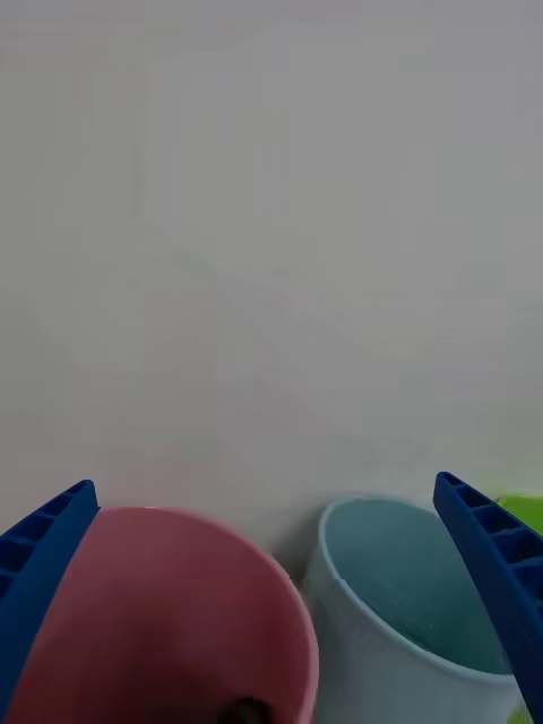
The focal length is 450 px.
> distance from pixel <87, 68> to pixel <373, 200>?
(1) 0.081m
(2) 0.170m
(2) 0.170m
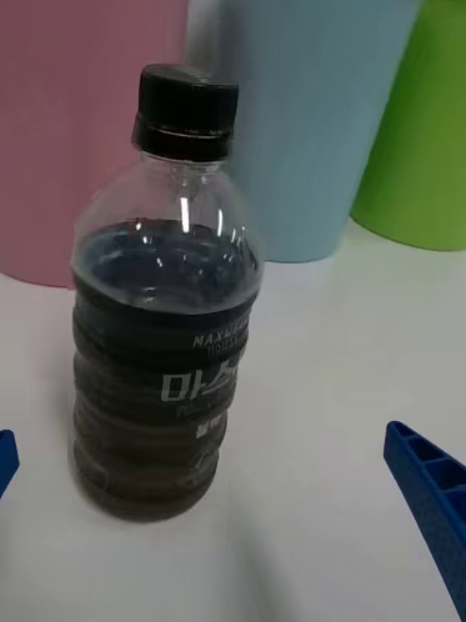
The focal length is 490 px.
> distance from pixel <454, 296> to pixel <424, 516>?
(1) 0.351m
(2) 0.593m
(1) 0.351m
